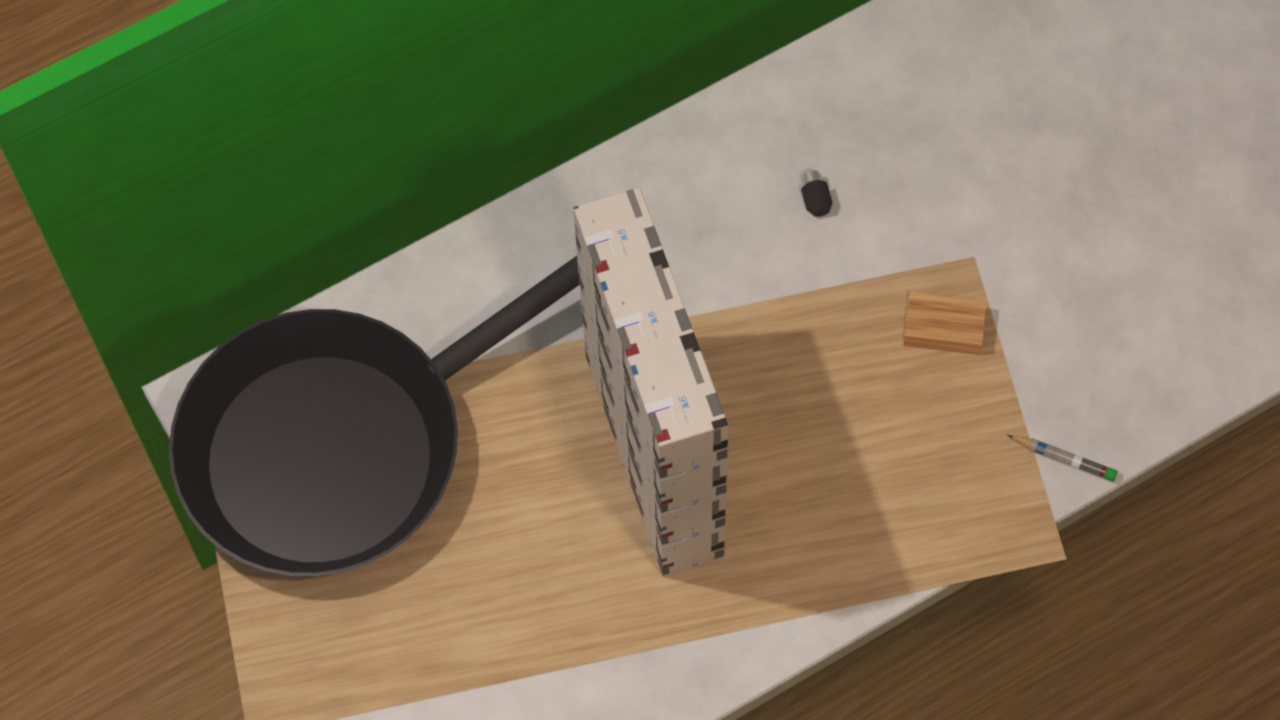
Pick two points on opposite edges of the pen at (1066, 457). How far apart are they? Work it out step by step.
Actual size ≈ 9.6 cm
Opposite edges: (1007, 435), (1115, 476)
Apparent size = √((1115 - 1007)² + (476 - 435)²) = 116 px
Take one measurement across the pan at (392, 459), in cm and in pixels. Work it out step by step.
Actual size ≈ 19.9 cm
Opposite edges: (364, 315), (408, 538)
Apparent size = √((408 - 364)² + (538 - 315)²) = 227 px
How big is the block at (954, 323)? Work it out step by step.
Actual size ≈ 6.6 cm
Opposite edges: (906, 318), (983, 327)
Apparent size = √((983 - 906)² + (327 - 318)²) = 78 px
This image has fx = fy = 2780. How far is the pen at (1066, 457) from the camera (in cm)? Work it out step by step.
Distance = focal length × actual size / apparent size = 2780 × 9.6 / 116 = 230.1 cm
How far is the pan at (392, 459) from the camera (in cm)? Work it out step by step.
Distance = focal length × actual size / apparent size = 2780 × 19.9 / 227 = 243.7 cm
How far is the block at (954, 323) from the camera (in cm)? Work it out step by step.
Distance = focal length × actual size / apparent size = 2780 × 6.6 / 78 = 235.2 cm
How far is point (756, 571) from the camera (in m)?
2.301
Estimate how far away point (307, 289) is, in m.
2.757
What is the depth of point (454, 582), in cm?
230.2
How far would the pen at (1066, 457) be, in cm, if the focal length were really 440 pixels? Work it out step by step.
Distance = focal length × actual size / apparent size = 440 × 9.6 / 116 = 36.4 cm
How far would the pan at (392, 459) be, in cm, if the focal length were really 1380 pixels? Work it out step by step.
Distance = focal length × actual size / apparent size = 1380 × 19.9 / 227 = 121.0 cm
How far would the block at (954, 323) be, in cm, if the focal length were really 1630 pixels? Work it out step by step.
Distance = focal length × actual size / apparent size = 1630 × 6.6 / 78 = 137.9 cm
